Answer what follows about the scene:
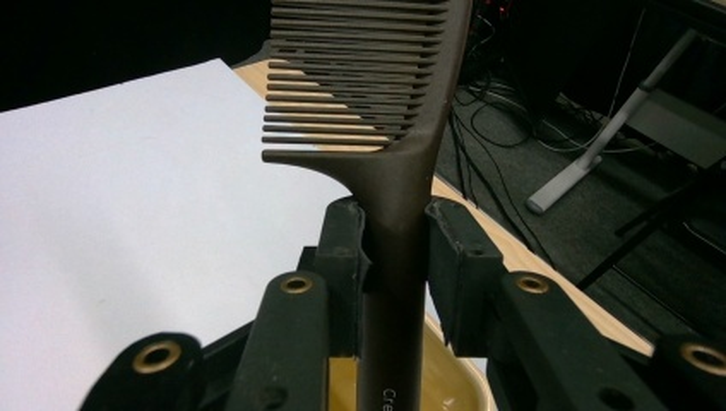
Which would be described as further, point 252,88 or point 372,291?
point 252,88

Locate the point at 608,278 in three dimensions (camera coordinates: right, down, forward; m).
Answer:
(0.774, 0.231, 1.162)

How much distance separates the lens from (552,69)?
1.365 meters

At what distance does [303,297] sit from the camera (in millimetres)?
67

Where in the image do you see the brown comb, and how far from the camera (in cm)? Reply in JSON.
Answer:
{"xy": [377, 95], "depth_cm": 9.8}

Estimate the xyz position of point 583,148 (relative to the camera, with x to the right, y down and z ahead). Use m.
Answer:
(0.931, -0.240, 1.562)

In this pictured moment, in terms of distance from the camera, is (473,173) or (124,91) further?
(473,173)

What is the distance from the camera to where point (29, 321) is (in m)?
0.245

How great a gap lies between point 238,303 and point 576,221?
1342 millimetres

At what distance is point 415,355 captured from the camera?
0.107m

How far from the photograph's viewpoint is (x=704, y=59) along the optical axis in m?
1.081

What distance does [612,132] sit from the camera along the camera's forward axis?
4.334 ft

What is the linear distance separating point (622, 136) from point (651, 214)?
1.931 feet

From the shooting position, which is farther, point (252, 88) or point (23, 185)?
point (252, 88)

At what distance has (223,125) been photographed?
398mm

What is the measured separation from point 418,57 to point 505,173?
143.7 cm

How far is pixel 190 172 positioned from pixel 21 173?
0.448 ft

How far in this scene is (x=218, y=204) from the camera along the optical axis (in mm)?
330
